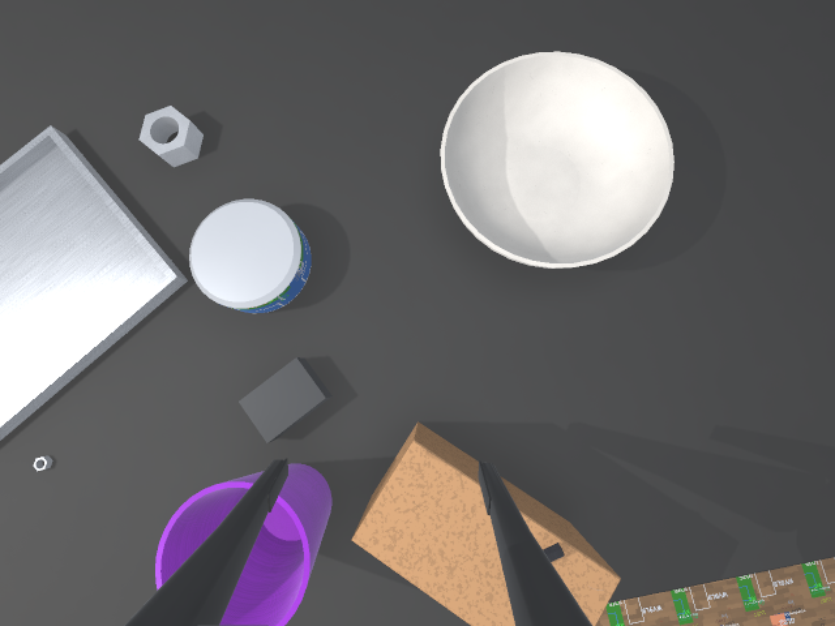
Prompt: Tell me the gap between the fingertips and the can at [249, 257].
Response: 19 centimetres

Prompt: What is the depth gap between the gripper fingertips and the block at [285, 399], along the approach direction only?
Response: 12 centimetres

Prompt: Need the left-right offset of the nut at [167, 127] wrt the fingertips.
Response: 20 centimetres to the left

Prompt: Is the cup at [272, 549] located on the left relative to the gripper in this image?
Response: yes

